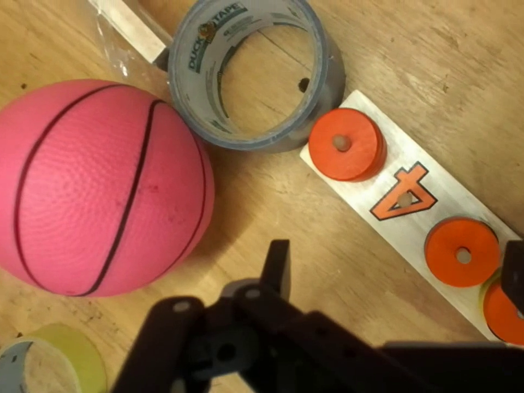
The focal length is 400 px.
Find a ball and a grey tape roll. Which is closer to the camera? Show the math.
Ball: pixel (94, 183), depth ≈ 18.1 cm
Grey tape roll: pixel (220, 21), depth ≈ 23.3 cm
Depths: 18.1 < 23.3
Closer to the camera: ball
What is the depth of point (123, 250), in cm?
19.5
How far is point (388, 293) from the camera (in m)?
0.253
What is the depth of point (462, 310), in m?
0.232
